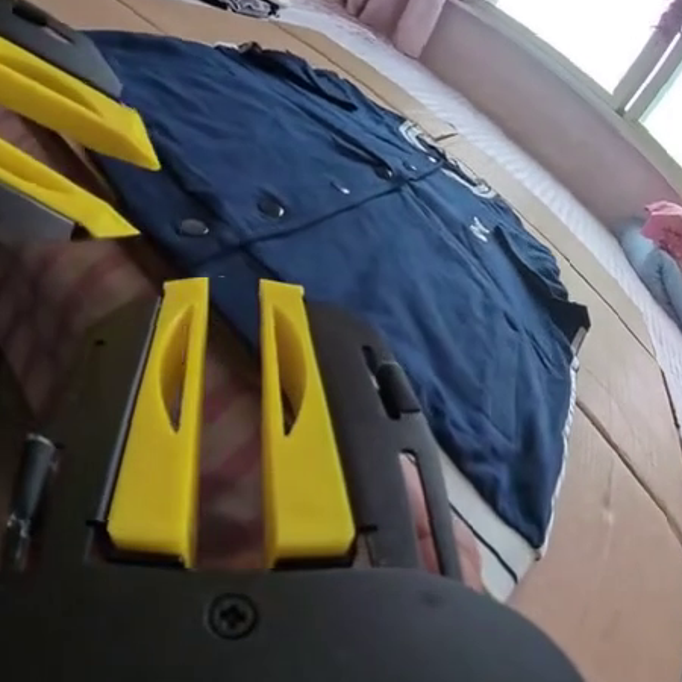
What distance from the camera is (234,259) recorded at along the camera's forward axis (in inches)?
10.81

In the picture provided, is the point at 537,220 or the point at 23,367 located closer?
the point at 23,367

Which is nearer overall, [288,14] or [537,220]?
[537,220]

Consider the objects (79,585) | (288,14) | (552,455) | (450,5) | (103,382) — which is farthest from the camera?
(450,5)

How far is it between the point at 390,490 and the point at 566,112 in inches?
101.86

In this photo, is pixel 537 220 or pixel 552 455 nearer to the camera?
pixel 552 455

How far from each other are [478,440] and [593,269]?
2.991 feet

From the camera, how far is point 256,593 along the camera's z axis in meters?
0.050

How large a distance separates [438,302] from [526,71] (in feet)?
7.522

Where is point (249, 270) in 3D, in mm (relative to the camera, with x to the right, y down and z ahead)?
(-60, -47, 276)

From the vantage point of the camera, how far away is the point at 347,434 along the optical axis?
80 mm

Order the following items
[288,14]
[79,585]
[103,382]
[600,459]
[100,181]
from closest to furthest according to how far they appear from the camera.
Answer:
[79,585], [103,382], [100,181], [600,459], [288,14]

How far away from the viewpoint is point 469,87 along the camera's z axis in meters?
2.069

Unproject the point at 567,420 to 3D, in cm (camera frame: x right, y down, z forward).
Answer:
(22.2, 7.9, 39.2)

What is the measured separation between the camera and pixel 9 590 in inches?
1.59

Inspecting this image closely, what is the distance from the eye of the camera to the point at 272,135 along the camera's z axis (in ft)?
1.343

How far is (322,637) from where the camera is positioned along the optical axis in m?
0.048

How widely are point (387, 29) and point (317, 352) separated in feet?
8.436

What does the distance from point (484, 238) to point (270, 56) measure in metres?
0.423

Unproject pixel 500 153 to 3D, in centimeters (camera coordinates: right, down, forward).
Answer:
(61.8, -65.6, 145.0)

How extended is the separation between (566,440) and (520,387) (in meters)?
0.065

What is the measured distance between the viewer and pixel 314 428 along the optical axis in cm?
8.0

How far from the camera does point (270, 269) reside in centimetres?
28.5
